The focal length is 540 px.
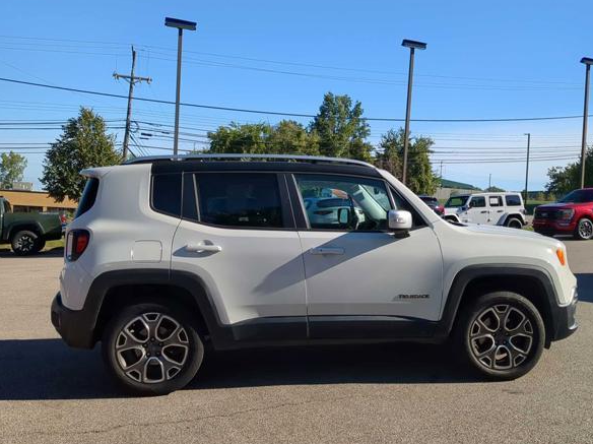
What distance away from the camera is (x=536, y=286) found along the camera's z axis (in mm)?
4591

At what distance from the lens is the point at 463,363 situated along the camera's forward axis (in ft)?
15.1

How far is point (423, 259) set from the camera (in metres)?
4.41

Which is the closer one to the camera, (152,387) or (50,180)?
(152,387)

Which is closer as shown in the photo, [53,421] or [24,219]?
[53,421]

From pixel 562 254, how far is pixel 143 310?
3575 millimetres

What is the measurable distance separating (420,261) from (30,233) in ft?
50.7

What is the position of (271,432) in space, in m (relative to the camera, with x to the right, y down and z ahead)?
(-0.17, 1.41, 3.63)

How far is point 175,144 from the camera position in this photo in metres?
19.9

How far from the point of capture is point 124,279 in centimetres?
417

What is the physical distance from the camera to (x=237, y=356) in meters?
5.43

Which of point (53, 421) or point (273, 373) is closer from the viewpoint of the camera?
point (53, 421)

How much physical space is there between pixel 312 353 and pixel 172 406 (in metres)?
1.73

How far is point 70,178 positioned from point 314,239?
28467mm

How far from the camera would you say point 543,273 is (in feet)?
14.7

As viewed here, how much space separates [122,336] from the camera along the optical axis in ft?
14.0

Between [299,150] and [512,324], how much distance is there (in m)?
52.3

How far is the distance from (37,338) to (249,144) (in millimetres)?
52320

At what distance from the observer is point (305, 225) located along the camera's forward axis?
14.5ft

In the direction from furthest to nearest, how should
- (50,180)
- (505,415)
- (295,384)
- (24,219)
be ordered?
(50,180) → (24,219) → (295,384) → (505,415)

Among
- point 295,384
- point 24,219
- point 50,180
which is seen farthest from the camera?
point 50,180

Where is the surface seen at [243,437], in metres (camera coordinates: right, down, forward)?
(-0.35, 1.42, 3.58)

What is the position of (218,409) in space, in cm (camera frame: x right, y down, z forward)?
(-58, 140, 404)
